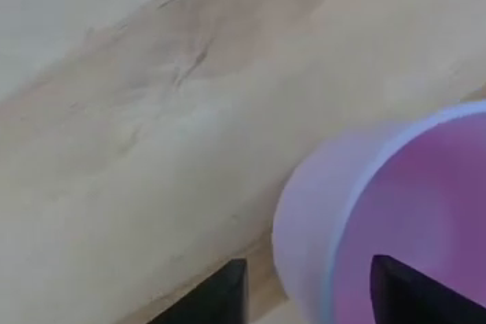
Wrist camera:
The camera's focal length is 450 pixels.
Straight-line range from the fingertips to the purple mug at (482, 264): 80mm.
